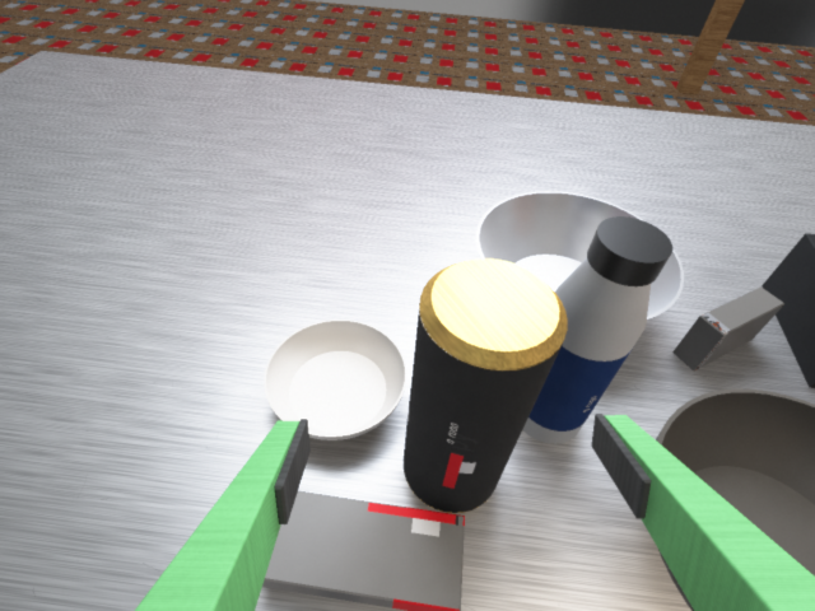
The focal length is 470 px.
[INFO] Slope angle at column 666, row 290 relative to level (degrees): 62
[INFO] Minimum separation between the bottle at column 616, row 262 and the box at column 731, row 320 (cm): 8.9
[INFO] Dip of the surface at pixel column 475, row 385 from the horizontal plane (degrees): 90
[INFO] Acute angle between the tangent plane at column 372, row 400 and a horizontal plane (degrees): 0
